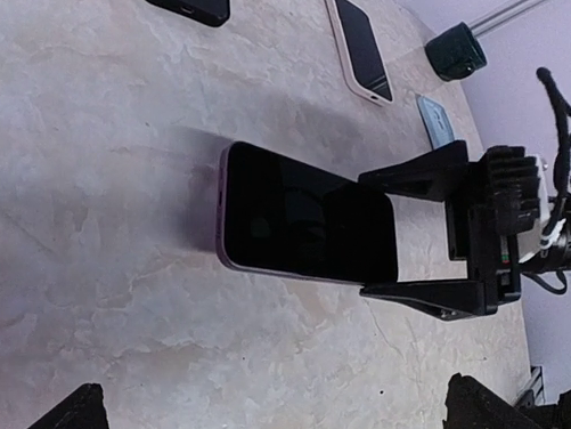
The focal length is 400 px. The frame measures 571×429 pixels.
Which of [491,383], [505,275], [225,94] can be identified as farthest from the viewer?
[491,383]

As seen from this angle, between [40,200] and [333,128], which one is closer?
[40,200]

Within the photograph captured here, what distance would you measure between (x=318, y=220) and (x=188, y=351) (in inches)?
4.23

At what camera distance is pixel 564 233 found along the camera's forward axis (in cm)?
22.7

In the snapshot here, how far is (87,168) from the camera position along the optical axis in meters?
0.191

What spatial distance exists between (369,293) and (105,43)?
0.230 meters

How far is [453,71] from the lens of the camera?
63.0 cm

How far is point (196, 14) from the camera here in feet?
0.889

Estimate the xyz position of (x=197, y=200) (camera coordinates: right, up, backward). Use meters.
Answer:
(-0.052, 0.008, -0.235)

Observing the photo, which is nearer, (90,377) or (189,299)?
(90,377)

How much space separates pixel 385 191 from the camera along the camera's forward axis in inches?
11.14

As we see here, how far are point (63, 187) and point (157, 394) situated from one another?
0.114 meters

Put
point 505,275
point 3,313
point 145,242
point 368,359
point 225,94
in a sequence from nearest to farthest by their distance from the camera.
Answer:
point 3,313 < point 145,242 < point 505,275 < point 225,94 < point 368,359

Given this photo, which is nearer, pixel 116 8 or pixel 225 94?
pixel 116 8

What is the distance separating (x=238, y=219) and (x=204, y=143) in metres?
0.072

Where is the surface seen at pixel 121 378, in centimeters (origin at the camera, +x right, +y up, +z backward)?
(-7.9, -7.9, -17.2)

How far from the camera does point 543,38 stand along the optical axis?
26.79 inches

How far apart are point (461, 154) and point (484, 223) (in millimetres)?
50

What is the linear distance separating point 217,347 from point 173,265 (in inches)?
2.04

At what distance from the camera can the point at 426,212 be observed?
1.455 feet

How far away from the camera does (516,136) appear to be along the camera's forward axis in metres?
0.732

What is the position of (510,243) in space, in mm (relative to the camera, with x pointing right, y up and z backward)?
(140, -18, -225)

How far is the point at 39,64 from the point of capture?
184mm
